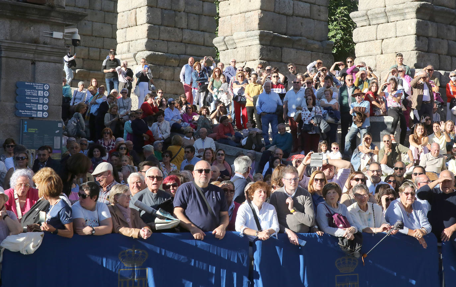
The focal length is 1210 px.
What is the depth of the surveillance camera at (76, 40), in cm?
1971.6
